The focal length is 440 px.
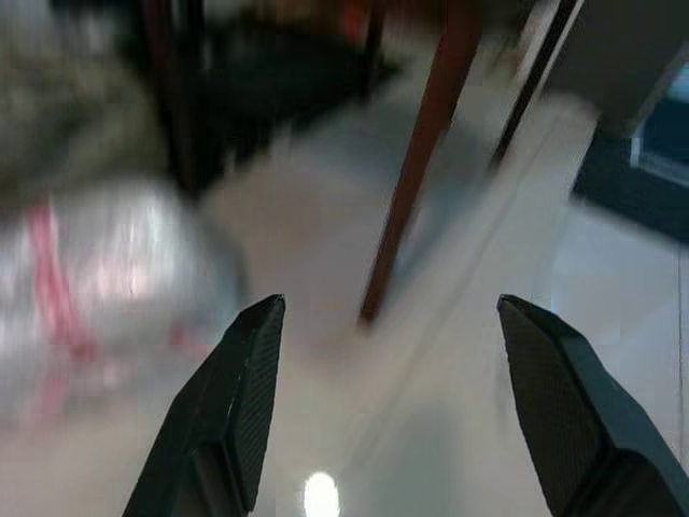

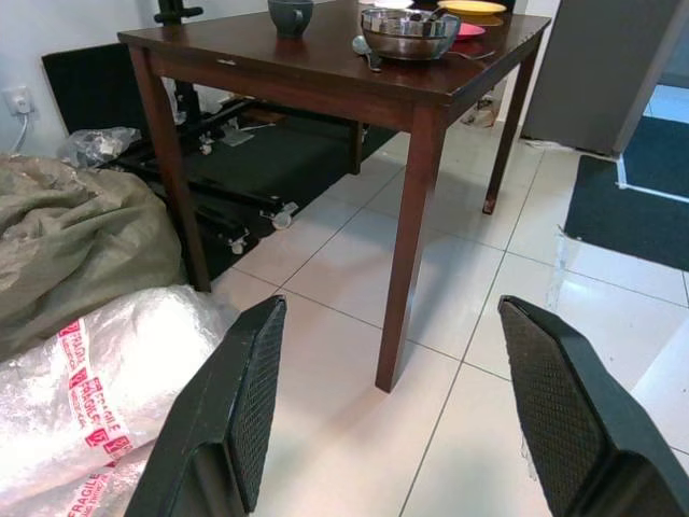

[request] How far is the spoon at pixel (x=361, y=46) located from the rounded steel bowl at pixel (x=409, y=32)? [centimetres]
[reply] 12.3 cm
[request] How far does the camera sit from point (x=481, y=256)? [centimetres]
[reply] 139.1 cm
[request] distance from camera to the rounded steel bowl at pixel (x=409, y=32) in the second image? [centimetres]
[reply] 66.6 cm
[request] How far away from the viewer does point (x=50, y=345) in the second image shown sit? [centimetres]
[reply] 74.5 cm
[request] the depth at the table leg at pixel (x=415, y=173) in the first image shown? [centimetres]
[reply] 67.5 cm
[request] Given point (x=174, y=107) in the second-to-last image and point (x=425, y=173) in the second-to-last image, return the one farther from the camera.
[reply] point (x=174, y=107) in the second-to-last image
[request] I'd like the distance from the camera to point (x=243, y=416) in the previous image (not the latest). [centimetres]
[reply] 7.4 cm
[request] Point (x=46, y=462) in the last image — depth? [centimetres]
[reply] 64.7 cm
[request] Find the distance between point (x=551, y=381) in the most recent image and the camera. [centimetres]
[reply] 8.4 cm
